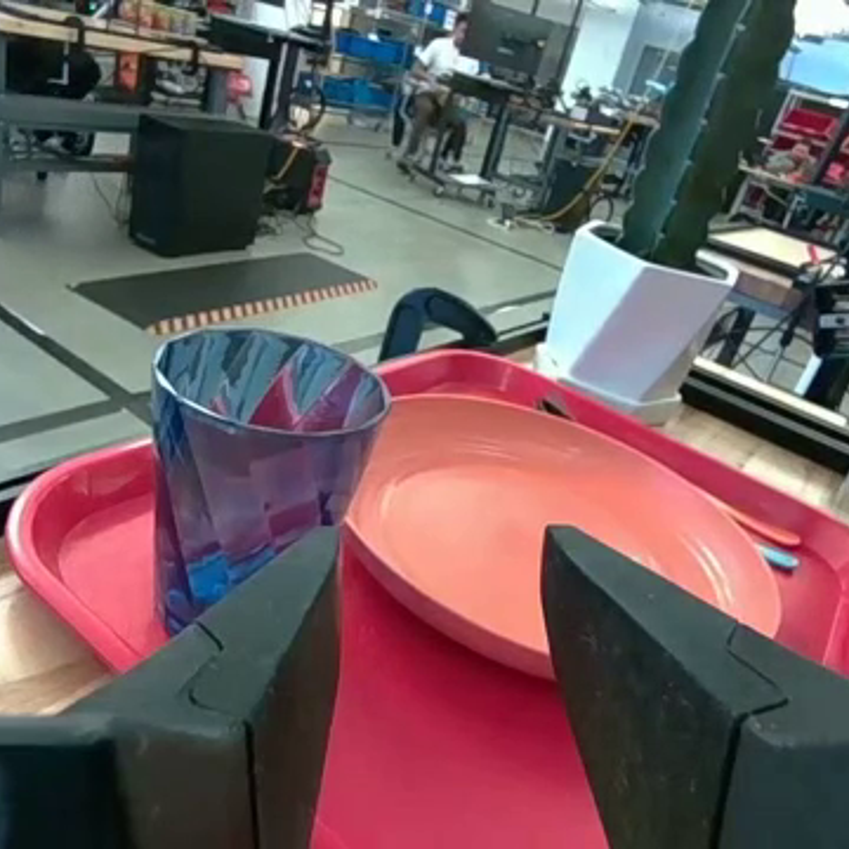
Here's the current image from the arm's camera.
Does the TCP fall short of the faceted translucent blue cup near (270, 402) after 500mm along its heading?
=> no
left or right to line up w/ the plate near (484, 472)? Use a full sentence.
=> In this image, the plate near (484, 472) sits on the gripper's right.
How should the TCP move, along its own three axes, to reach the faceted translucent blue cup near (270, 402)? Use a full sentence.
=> The hand-frame displacement from the fingertips to the faceted translucent blue cup near (270, 402) is 59mm left, 44mm down and 215mm forward.
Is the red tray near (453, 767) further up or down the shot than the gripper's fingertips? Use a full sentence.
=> The red tray near (453, 767) is further down in the shot.
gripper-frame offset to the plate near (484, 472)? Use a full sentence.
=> Measured from the fingertips in the end effector's frame, the plate near (484, 472) lies 54mm right, 139mm down and 364mm forward.
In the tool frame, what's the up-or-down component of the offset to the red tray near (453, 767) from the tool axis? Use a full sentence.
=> In the end effector frame, the vertical misalignment between the approach axis and the red tray near (453, 767) is 166mm down.
